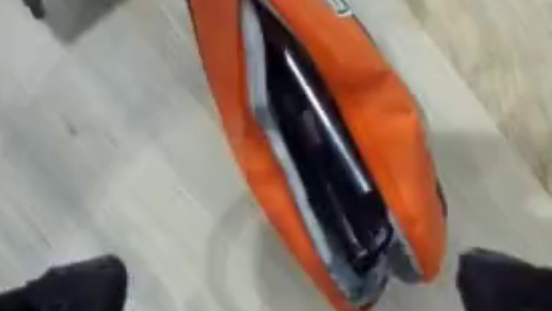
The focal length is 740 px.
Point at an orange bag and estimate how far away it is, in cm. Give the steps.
Pixel: (322, 117)
Edges: (226, 136), (382, 56)
Apparent span = sqrt((382 - 226)^2 + (136 - 56)^2) = 175 px
Physical span ≈ 9.8 cm
Depth = focal length * physical span / apparent span = 740 * 9.8 / 175 = 41.4 cm
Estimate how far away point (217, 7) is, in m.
0.379
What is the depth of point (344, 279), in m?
0.414
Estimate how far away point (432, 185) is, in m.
0.385
